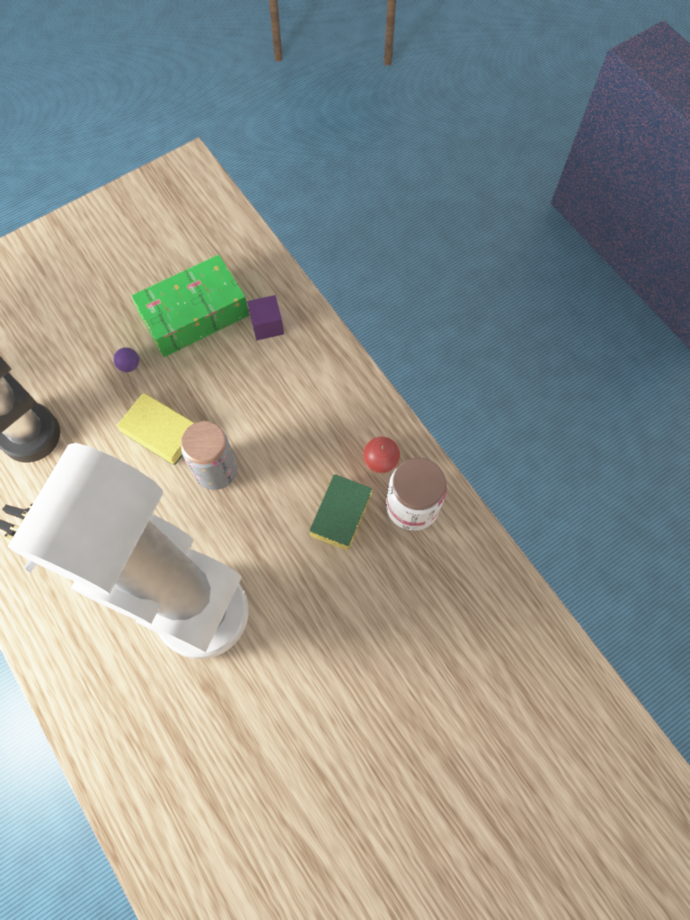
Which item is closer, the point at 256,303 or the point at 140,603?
the point at 140,603

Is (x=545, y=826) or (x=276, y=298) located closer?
(x=545, y=826)

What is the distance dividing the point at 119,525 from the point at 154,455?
1.808 ft

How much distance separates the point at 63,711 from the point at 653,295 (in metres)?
1.94

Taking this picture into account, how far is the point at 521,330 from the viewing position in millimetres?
2280

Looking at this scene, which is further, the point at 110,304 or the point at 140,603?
the point at 110,304

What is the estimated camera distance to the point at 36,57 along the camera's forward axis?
2667 millimetres

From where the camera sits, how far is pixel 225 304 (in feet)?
4.29

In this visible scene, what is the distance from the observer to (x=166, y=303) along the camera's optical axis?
130.9 cm

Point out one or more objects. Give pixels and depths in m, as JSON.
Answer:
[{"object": "block", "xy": [266, 317], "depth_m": 1.313}, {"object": "box", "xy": [191, 305], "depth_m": 1.308}]

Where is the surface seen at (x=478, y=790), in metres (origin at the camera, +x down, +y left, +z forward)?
(0.471, -0.190, 1.094)

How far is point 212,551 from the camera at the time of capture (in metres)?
1.22

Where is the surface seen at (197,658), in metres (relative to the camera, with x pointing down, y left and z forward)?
(0.295, 0.220, 1.143)

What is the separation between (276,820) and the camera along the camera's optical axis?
107.9cm

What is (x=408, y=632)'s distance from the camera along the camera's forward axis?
117.3cm

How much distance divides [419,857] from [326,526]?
19.08 inches

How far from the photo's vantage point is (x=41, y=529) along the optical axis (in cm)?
71.5

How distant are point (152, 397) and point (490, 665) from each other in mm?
694
